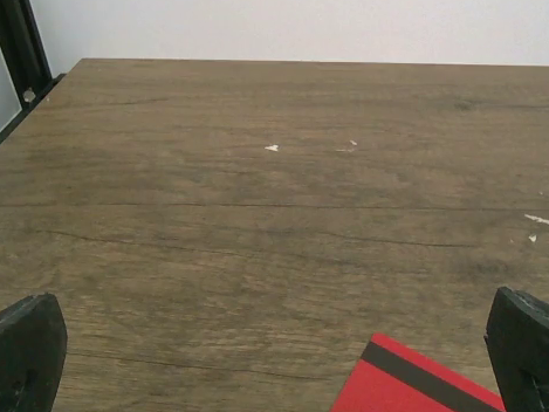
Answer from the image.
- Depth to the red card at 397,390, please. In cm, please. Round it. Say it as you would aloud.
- twenty centimetres
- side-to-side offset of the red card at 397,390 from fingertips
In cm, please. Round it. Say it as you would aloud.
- five centimetres to the right
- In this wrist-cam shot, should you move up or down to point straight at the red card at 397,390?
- down
